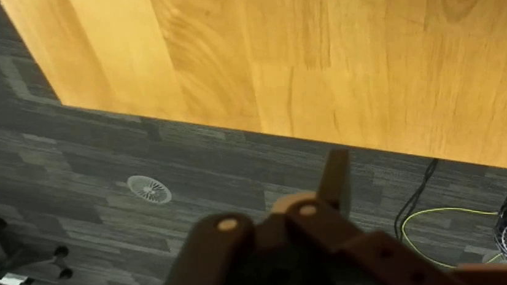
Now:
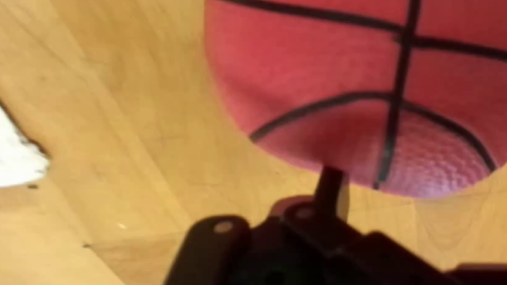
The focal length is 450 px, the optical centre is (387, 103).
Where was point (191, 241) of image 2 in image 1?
on the gripper
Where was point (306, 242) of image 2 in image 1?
on the gripper
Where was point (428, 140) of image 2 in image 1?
out of view
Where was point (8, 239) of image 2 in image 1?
out of view
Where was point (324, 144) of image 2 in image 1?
moved
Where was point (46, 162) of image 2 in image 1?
out of view
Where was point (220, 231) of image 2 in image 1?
on the gripper
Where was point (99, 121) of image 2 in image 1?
out of view
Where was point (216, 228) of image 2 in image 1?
on the gripper
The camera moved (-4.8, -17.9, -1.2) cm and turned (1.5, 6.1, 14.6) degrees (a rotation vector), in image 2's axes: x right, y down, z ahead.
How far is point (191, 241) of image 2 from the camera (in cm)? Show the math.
In image 1: it moves with the camera, so can't triangulate
Estimated depth: about 10.1 cm
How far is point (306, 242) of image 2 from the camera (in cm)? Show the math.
In image 1: it moves with the camera, so can't triangulate
Estimated depth: about 10.4 cm
